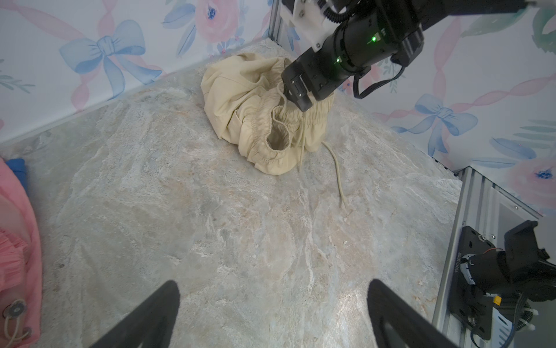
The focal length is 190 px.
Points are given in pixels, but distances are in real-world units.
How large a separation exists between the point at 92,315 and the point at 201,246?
14.4cm

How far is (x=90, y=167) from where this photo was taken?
0.329 m

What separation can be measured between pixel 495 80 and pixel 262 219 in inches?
23.16

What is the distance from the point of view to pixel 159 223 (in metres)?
0.312

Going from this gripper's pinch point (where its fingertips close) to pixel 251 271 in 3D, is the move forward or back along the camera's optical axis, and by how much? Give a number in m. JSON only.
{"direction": "forward", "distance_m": 0.215}

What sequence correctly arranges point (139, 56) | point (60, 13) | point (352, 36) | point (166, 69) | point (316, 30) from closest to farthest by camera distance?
point (352, 36), point (316, 30), point (60, 13), point (139, 56), point (166, 69)

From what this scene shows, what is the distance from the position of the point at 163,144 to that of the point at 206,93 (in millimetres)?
131

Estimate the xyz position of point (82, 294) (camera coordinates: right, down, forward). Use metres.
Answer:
(-0.249, 0.142, 0.253)

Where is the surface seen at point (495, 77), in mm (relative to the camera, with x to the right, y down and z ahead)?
(492, -206, 433)

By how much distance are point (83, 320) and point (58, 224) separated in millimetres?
133

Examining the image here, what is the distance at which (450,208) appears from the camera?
46.6 cm

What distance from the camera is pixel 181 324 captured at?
26.0 cm

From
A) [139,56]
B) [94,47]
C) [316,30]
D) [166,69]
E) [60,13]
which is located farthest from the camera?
[166,69]

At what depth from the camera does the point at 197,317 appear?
10.53 inches

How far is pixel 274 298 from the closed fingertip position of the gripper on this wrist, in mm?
238

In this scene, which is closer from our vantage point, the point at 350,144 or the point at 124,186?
the point at 124,186

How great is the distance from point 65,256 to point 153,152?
187 millimetres

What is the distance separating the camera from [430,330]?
63 millimetres

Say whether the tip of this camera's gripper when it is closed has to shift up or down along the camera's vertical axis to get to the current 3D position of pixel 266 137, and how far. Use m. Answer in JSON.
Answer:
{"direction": "up", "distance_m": 0.113}

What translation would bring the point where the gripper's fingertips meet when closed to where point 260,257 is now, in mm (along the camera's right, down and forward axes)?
(-22, 73, 226)

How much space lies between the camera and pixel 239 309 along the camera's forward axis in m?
0.282

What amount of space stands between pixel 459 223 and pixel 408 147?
20.4 centimetres

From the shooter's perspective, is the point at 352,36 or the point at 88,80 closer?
the point at 352,36

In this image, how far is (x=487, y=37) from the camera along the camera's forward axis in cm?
41.0

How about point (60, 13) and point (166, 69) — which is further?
point (166, 69)

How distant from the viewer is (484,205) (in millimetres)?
496

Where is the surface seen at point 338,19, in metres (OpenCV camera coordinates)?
(0.068, -0.157, 0.208)
